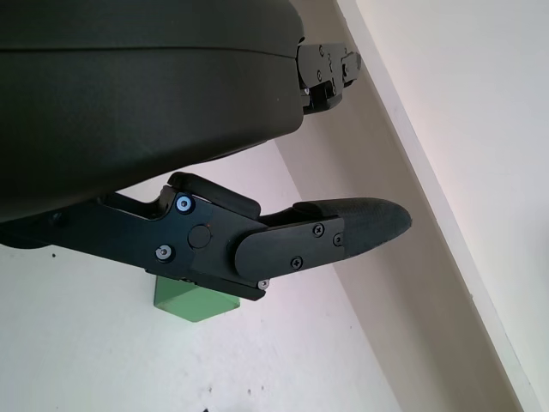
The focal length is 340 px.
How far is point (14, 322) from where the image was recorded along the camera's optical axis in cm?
16.7

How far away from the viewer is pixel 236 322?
0.317 m

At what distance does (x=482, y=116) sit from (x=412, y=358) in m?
0.461

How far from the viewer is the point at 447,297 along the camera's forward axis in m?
0.606

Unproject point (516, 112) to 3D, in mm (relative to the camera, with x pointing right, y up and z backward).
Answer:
(397, 149, -544)

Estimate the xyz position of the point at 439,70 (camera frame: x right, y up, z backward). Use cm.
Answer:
(27.6, 22.0, -55.6)

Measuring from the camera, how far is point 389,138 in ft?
1.892

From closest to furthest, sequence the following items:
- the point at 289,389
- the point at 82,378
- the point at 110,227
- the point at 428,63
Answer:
the point at 110,227, the point at 82,378, the point at 289,389, the point at 428,63

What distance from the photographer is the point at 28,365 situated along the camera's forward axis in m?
0.166

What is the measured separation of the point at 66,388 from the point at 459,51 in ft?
2.147

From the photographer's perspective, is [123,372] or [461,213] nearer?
[123,372]

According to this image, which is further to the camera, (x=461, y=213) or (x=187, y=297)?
(x=461, y=213)

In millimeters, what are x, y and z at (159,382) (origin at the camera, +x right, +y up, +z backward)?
(-75, -118, -219)

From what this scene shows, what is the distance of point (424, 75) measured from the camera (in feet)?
1.841

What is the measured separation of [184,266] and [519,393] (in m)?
0.749

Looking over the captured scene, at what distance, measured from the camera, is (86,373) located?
0.187 m

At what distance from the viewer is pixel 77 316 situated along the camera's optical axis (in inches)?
7.68

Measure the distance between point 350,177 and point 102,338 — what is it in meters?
0.490

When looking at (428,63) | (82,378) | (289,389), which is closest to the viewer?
(82,378)

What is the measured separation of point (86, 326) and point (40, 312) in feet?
0.088

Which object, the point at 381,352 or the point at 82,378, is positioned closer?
the point at 82,378

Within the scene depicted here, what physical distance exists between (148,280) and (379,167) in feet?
1.503

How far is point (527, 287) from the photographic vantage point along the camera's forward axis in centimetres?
58.2
